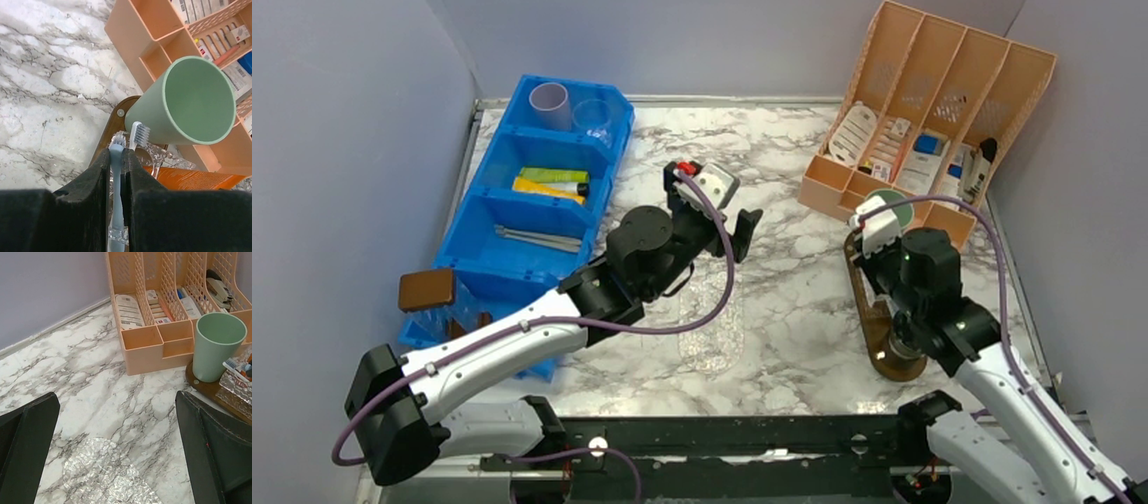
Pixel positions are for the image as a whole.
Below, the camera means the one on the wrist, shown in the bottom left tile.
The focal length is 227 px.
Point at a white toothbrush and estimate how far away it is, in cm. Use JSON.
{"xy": [231, 367], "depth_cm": 38.6}
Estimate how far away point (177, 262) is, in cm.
67.4
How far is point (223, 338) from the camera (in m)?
0.449
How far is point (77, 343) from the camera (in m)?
0.617
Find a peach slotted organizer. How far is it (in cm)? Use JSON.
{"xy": [172, 296], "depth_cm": 61.4}
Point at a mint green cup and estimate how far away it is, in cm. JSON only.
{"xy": [218, 351], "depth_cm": 38.8}
